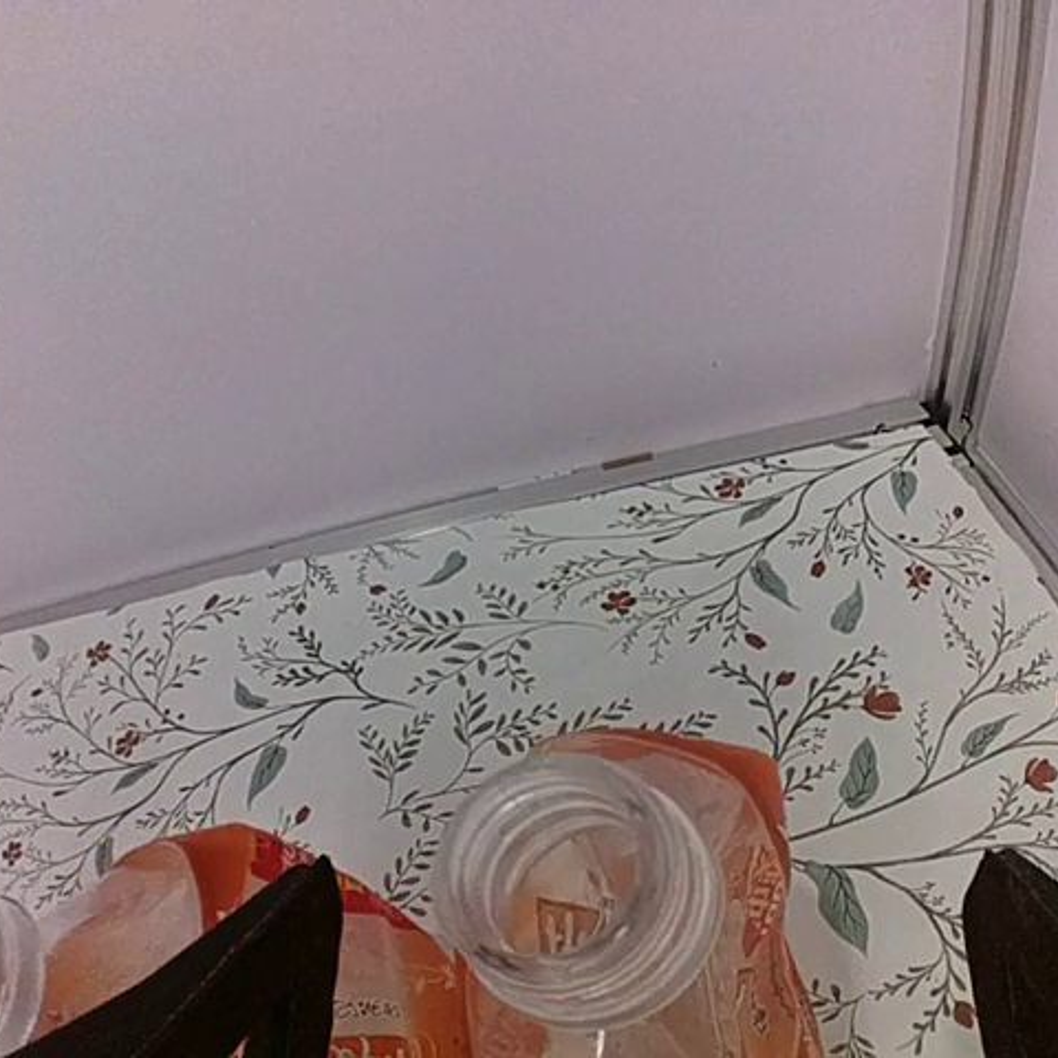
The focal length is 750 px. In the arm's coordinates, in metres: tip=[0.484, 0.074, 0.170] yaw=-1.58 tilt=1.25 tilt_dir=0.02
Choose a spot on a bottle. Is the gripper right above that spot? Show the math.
Bottle: at (82, 953)
Spot straight below the gripper: (694, 1043)
Gap right in the picture ≈ -0.120 m
Gap up in the picture ≈ -0.014 m, ignoring height (the point only appears above the landing spot because of the viewpoint)
Picture right, in the arm's axes = (cos(yaw), sin(yaw)) = (cos(-1.58), sin(-1.58)) = (-0.009, -1.000)
Picture up, in the arm's axes = (-sin(yaw), cos(yaw)) = (1.000, -0.009)
Move = gap right × picture right + gap up × picture up = -0.120 × (-0.009, -1.000) + (-0.014) × (1.000, -0.009) = (-0.013, 0.120) m
New position = tip + move = (0.484, 0.074) + (-0.013, 0.120) = (0.471, 0.194) m
Length of the move = √((-0.013)² + 0.120²) = 0.121 m
Lined up (within 0.02 m)? 0.121 ≥ 0.02, so no
